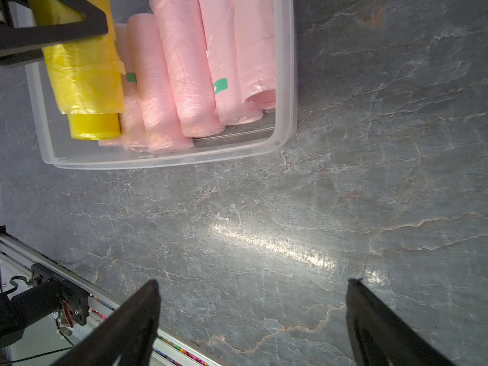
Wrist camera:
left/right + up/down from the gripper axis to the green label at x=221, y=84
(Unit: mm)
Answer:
Move 29 mm left and 71 mm up.
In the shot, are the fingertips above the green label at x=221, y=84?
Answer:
No.
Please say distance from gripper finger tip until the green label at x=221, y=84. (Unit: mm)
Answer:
It's 169 mm.
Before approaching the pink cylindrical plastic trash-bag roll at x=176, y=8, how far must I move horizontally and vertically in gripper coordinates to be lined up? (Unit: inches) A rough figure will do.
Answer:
You'd move 3 in left and 5 in up.
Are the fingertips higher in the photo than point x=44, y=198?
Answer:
No.
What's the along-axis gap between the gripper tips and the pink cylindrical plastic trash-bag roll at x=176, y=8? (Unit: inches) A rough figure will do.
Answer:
I'd say 7 in.
